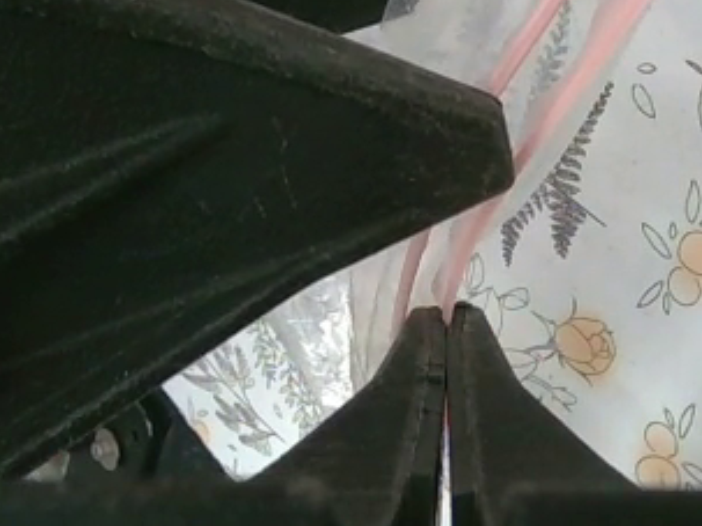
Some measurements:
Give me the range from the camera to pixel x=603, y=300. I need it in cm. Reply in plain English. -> The estimated depth of pixel x=603, y=300 from the camera is 23.9 cm.
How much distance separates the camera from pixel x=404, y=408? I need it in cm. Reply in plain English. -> The distance from the camera to pixel x=404, y=408 is 10.0 cm.
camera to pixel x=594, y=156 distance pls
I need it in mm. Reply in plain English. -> Measured from the camera, pixel x=594, y=156 is 234 mm away.
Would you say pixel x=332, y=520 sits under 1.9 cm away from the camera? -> nope
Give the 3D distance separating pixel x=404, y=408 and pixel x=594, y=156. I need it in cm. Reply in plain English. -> Straight-line distance, pixel x=404, y=408 to pixel x=594, y=156: 15.3 cm.
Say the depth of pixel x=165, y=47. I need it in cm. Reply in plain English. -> The estimated depth of pixel x=165, y=47 from the camera is 8.6 cm.
